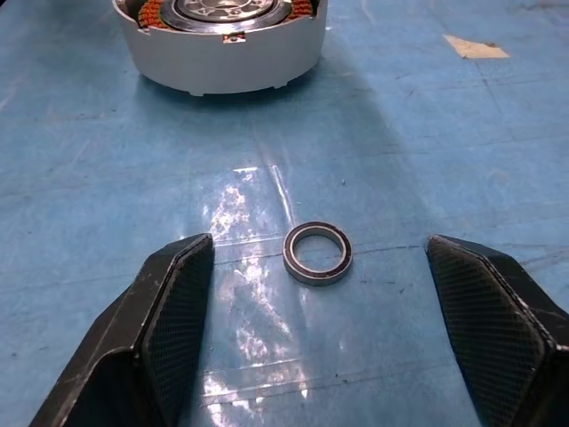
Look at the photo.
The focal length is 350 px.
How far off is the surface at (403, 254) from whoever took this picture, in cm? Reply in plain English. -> From the look of it, the surface at (403, 254) is 10.4 centimeters from the camera.
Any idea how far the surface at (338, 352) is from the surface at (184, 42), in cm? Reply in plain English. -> distance from the surface at (338, 352) to the surface at (184, 42) is roughly 11.9 centimeters
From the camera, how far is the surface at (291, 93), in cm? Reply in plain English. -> The surface at (291, 93) lies at roughly 15.1 centimeters from the camera.
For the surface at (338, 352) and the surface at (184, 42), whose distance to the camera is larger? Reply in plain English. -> Checking the surface at (338, 352) against the surface at (184, 42), the farther from the camera turns out to be the surface at (184, 42).
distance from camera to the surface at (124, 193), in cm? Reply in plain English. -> The surface at (124, 193) appears at a camera distance of 11.8 centimeters.
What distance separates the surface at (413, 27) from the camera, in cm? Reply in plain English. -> The estimated depth of the surface at (413, 27) from the camera is 19.3 centimeters.
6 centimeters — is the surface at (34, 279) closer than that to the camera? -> no
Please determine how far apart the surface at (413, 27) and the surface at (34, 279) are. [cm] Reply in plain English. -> Between the surface at (413, 27) and the surface at (34, 279), the distance is 21.1 centimeters.
